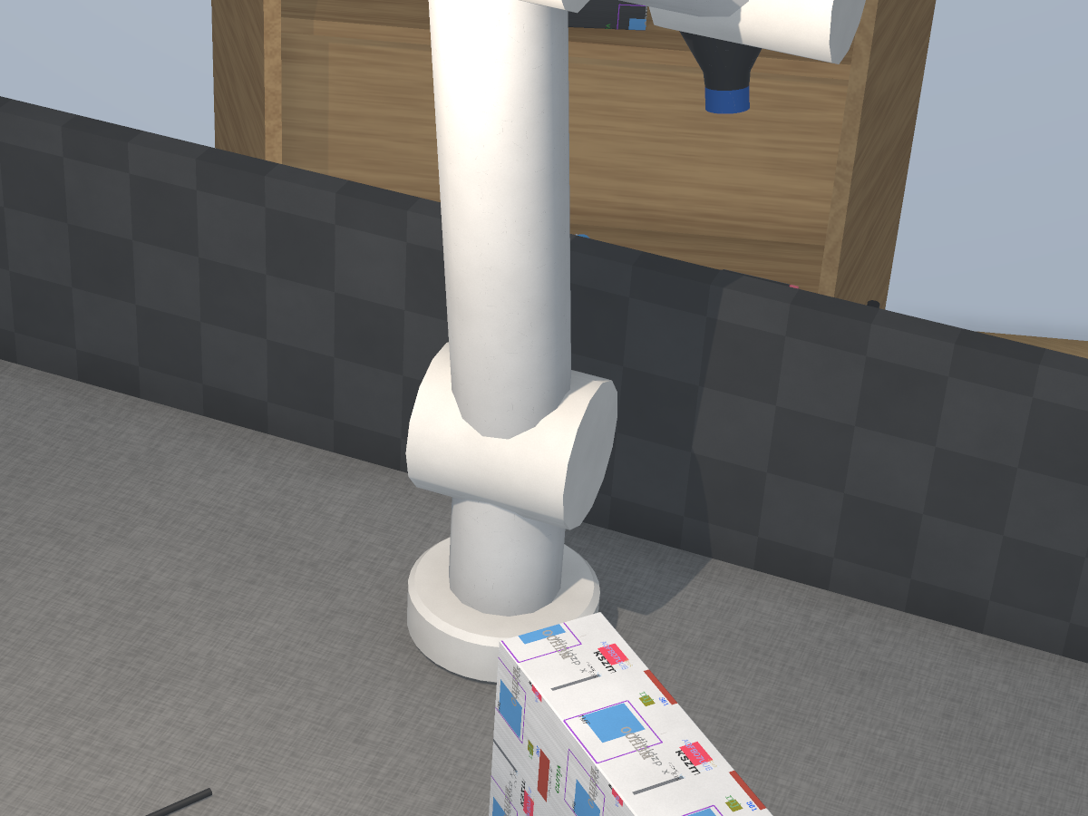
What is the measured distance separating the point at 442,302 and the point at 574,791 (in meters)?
0.45

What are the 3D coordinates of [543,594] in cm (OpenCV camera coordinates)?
(0.0, 11.2, 134.1)

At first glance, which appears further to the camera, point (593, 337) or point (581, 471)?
point (593, 337)

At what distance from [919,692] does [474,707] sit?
10.71 inches

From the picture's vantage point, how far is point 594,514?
1.47 metres

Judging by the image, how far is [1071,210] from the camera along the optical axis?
3.37 metres

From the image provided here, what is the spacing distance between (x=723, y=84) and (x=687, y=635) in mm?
373

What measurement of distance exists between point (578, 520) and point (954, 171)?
7.134ft

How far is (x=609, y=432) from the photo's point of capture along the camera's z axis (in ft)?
4.33

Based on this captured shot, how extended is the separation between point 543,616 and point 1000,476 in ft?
0.95

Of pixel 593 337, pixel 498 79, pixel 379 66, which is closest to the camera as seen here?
pixel 498 79

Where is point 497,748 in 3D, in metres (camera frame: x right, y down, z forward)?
(-0.024, 0.175, 1.144)

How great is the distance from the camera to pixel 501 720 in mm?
1130

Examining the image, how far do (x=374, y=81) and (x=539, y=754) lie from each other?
1382 mm

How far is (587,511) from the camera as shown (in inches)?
51.86

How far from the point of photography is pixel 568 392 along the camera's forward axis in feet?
4.16

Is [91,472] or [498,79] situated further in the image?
[91,472]

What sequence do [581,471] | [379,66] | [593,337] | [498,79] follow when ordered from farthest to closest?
[379,66]
[593,337]
[581,471]
[498,79]

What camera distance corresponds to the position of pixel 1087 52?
3.23 meters

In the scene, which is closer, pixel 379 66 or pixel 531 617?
pixel 531 617

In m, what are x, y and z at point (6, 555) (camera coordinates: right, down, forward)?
(-0.342, 0.094, 1.416)

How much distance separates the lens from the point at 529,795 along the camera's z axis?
111.9 centimetres

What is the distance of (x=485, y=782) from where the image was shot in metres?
1.27
